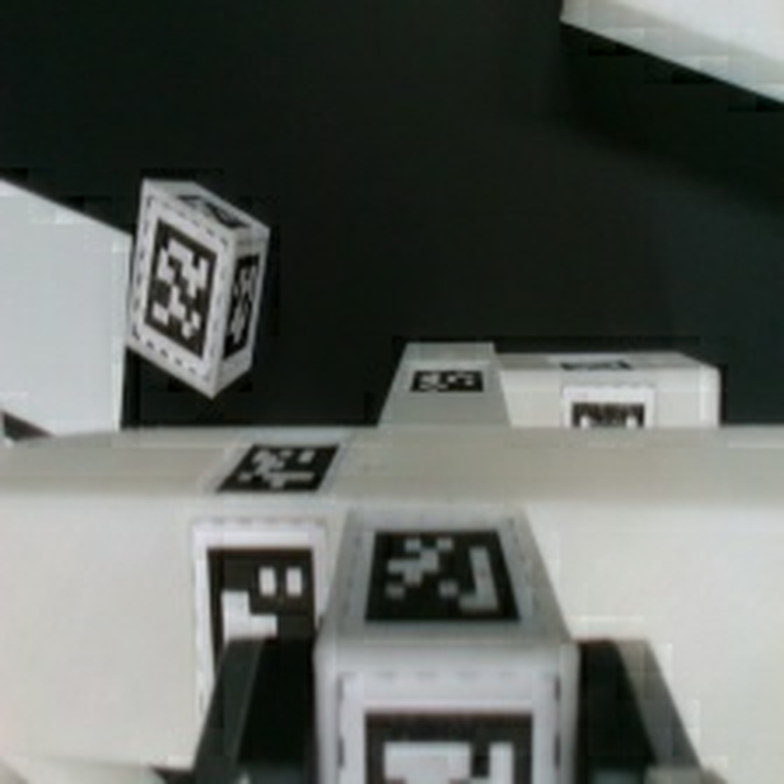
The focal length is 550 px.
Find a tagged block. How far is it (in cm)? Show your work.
Pixel: (201, 264)
Opposite edges: (135, 281), (261, 295)
Apparent size = √((261 − 135)² + (295 − 281)²) = 127 px
Actual size ≈ 4.1 cm
Depth = focal length × actual size / apparent size = 550 × 4.1 / 127 = 17.8 cm
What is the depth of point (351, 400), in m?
0.201
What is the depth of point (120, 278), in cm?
20.8
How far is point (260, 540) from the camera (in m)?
0.091
